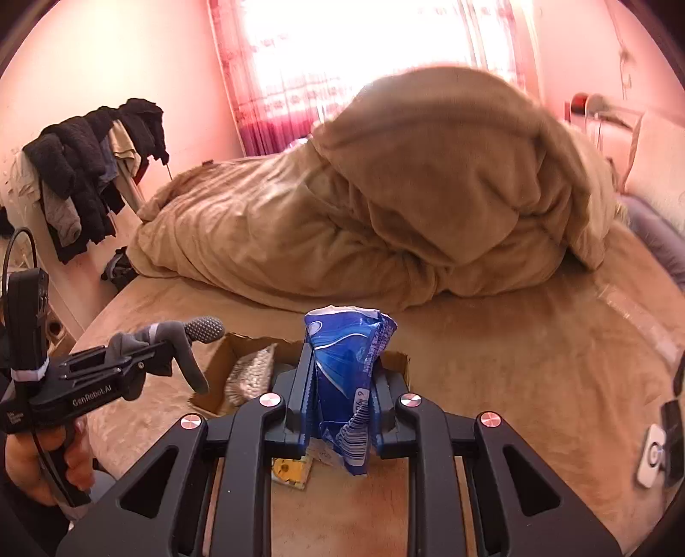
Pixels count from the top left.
Depth-wise, the point at (x=140, y=427) or the point at (x=254, y=315): which comes first?
A) the point at (x=140, y=427)
B) the point at (x=254, y=315)
Answer:
A)
Camera distance of the point at (x=232, y=127)?
A) 167.2 cm
B) 560.3 cm
C) 374.4 cm
D) 250.2 cm
Answer:
D)
Along the viewing direction, how far away is the point at (x=442, y=223)?
A) 6.9 cm
B) 29.0 cm
C) 59.6 cm
D) 14.1 cm
Answer:
B)
